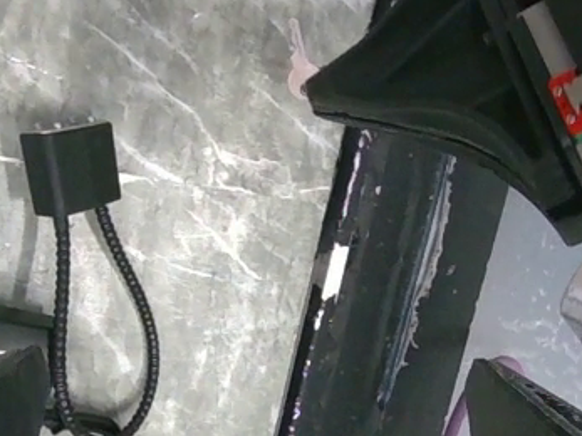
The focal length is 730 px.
distance from camera to pixel <579, 74>?
19.6 cm

Please report the distance between the lens and pixel <240, 369>.
36.1 cm

I need the actual distance from pixel <530, 403> to pixel <129, 96>, not the on-screen one.
22.8 cm

Which is at less depth: pixel <530, 403> or pixel <200, 255>?
Pixel <530, 403>

Tell me the distance from the viewpoint to pixel <129, 96>.
30.0 cm

Identify whichever of pixel <431, 302> and pixel <478, 148> lies farther from the camera.
Pixel <431, 302>

